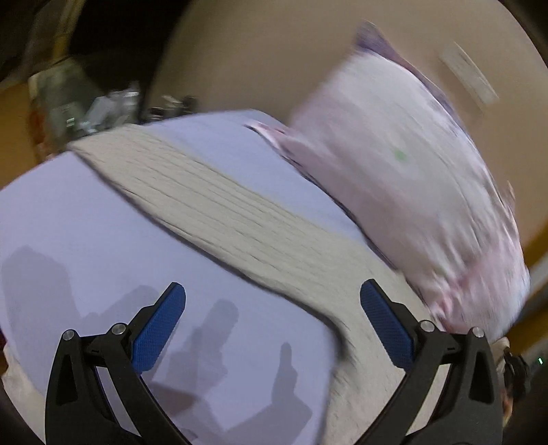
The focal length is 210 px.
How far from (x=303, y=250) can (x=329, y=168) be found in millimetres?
197

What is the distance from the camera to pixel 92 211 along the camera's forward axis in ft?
0.414

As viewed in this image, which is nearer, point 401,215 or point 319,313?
point 319,313

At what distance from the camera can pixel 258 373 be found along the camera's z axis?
129 millimetres

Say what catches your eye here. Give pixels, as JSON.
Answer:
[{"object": "lavender sheet", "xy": [86, 219]}]

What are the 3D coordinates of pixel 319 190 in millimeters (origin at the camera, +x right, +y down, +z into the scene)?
(87, -67, 380)

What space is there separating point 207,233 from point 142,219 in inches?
2.36

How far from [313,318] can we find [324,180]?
0.264 m

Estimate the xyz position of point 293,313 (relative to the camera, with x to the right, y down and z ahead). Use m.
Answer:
(0.019, 0.080, 0.183)

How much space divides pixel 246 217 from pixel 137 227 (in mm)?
113

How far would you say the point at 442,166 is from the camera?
30.4 cm

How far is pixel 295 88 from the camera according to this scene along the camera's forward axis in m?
0.472

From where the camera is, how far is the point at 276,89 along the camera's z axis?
0.492 m

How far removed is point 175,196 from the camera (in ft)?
0.603

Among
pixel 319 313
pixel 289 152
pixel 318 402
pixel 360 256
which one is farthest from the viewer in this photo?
pixel 289 152

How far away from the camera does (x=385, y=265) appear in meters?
0.358

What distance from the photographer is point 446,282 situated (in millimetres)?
359

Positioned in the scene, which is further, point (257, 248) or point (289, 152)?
point (289, 152)
